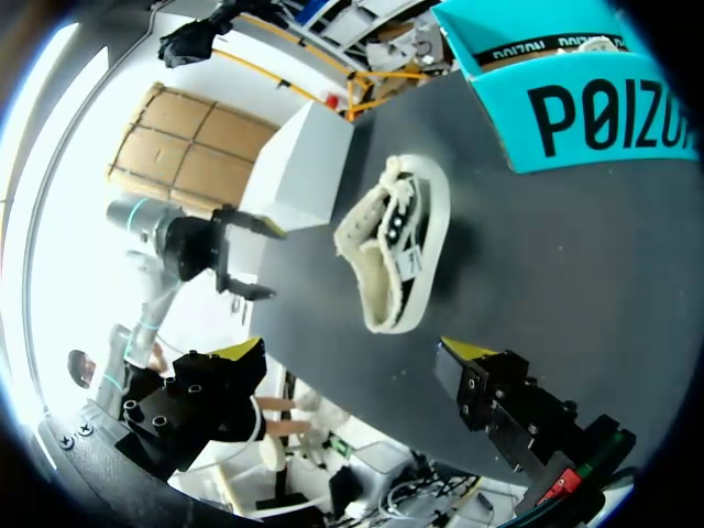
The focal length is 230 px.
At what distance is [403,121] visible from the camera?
0.417 metres

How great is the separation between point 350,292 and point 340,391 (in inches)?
7.13

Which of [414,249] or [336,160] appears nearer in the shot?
[414,249]

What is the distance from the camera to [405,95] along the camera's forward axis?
434 millimetres

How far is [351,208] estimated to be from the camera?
0.474 m

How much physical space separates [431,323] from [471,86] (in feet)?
0.889

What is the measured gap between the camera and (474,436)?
18.6cm

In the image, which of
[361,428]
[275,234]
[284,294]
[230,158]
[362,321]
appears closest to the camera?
[275,234]

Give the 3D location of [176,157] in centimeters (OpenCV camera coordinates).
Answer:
(-113.1, -66.8, 107.7)

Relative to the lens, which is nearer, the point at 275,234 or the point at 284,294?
the point at 275,234

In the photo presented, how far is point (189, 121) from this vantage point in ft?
3.593

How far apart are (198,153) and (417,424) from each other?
5.595ft

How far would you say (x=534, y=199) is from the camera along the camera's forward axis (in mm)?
206

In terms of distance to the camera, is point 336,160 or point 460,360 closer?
point 460,360

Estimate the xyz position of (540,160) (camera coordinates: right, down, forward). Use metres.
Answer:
(0.220, -0.118, 0.185)

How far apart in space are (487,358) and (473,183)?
274 millimetres

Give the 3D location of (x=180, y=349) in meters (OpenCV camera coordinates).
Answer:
(-1.186, 0.611, 1.213)

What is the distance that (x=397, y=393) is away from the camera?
28.5 cm

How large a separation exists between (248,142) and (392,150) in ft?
4.587

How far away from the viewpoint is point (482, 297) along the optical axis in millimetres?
238

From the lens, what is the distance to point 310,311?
49.3cm

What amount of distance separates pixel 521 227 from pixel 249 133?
5.671 feet

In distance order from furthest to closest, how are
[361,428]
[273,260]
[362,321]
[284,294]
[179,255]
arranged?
[361,428] > [273,260] > [284,294] > [362,321] > [179,255]
